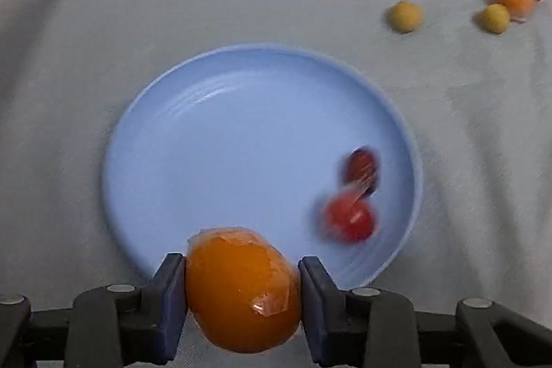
- the red fruit located at [349, 219] camera range (cm): 30
- the blue plate located at [246, 135] / the red fruit located at [349, 219] distance (cm): 10
- breadth of the red fruit located at [349, 219] (cm): 3
